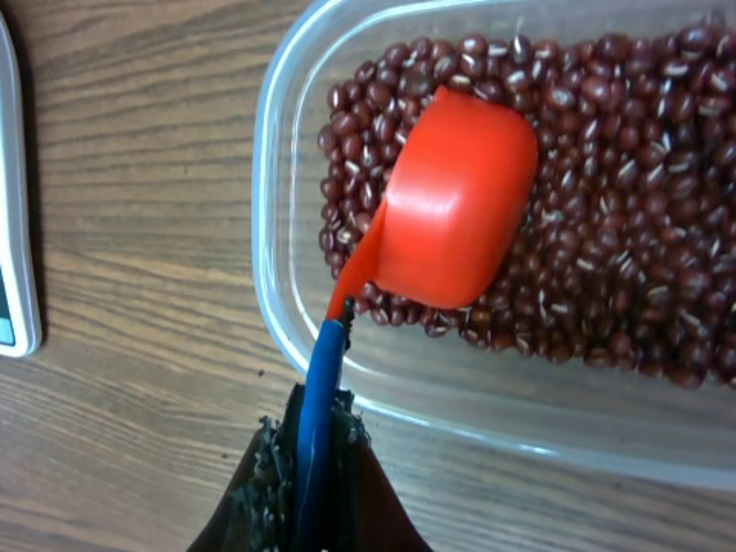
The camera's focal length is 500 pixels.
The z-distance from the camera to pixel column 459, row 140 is 5.3 in.
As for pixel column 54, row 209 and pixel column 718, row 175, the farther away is pixel column 54, row 209.
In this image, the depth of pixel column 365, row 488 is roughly 2.7 in.
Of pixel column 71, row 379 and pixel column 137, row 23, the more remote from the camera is pixel column 71, row 379.
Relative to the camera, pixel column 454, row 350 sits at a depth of 7.9 in.
